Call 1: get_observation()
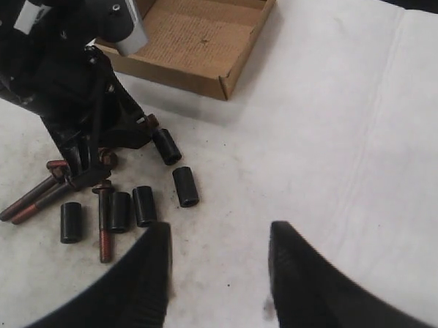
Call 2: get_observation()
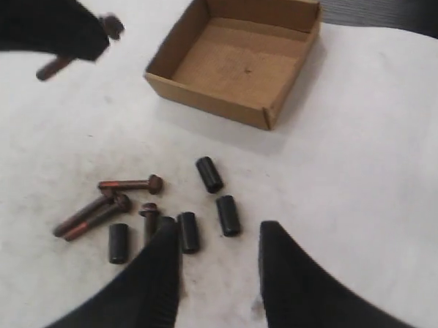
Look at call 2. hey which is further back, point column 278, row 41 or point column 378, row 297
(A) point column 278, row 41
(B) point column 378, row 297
(A)
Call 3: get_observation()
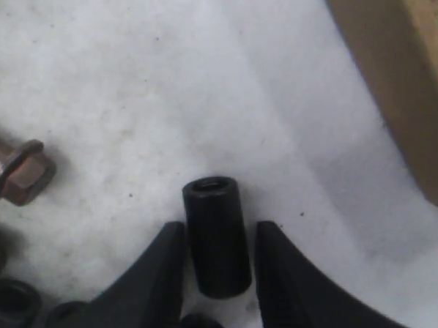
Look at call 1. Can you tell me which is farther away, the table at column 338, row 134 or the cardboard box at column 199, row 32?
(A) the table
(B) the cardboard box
(B)
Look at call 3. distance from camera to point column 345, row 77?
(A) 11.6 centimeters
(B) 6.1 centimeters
(A)
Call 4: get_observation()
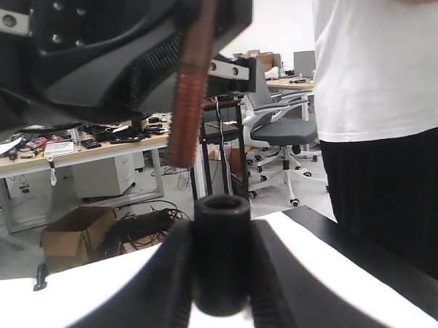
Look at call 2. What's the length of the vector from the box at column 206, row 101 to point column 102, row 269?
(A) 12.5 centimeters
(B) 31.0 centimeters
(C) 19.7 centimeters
(C)
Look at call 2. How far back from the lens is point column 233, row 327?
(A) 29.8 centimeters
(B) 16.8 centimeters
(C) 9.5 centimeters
(A)
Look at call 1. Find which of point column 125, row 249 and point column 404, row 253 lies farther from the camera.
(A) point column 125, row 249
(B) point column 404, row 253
(A)
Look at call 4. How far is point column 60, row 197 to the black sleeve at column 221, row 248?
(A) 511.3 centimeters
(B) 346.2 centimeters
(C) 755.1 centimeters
(B)
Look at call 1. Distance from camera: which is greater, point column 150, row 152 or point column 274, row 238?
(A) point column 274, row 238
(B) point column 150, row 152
(B)
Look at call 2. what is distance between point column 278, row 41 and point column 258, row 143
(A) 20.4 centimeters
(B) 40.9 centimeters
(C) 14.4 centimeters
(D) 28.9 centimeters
(C)
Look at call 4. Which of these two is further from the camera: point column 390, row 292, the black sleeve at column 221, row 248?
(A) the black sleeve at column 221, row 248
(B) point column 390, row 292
(B)
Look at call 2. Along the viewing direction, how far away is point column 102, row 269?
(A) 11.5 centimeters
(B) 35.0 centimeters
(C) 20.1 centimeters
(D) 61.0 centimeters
(B)
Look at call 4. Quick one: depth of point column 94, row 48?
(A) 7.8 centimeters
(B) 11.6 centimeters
(B)
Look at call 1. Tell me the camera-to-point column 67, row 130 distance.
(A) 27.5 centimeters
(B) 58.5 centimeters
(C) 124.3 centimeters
(A)
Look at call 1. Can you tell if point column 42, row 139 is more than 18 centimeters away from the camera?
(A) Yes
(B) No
(A)
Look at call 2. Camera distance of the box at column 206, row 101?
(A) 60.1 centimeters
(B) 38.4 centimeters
(B)
